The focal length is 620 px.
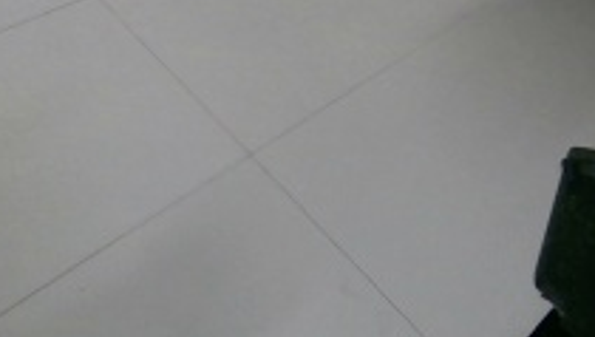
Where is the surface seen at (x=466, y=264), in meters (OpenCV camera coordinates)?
(0.059, 0.035, 0.227)

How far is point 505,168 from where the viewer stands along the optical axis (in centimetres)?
26.1

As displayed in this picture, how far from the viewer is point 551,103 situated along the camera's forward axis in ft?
0.96

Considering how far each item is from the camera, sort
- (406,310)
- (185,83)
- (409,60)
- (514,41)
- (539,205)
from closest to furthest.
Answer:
(406,310), (185,83), (539,205), (409,60), (514,41)

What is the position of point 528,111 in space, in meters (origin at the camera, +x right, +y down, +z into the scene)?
(0.097, -0.023, 0.285)

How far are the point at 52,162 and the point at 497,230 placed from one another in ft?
0.53

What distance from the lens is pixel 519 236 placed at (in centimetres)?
24.3

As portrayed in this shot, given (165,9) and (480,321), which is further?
(165,9)

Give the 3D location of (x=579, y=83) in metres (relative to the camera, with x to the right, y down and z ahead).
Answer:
(0.126, -0.038, 0.308)

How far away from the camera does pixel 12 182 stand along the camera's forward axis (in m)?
0.18

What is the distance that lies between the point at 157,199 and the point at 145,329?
45 millimetres

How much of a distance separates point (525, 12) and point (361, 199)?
157 millimetres

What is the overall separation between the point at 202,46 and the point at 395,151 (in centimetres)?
8.5

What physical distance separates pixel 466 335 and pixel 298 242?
0.207ft

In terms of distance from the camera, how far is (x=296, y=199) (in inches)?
8.58

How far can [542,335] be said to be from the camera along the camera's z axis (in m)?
0.22

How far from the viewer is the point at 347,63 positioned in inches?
10.46

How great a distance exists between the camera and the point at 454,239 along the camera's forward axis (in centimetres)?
23.2

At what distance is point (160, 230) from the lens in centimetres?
19.3

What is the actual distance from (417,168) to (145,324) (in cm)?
12.3

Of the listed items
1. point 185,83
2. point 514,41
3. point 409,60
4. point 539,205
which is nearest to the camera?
point 185,83

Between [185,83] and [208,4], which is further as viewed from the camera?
[208,4]

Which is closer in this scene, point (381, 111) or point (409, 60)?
point (381, 111)
